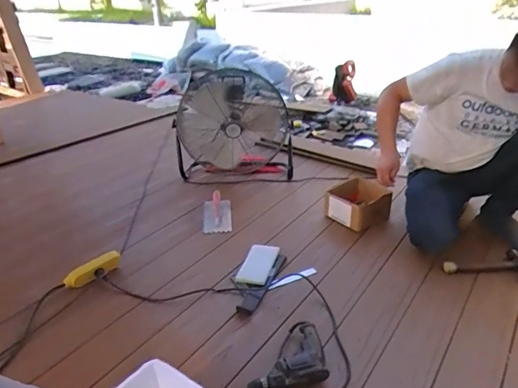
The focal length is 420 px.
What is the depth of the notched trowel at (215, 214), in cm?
186.7
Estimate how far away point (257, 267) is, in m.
1.519
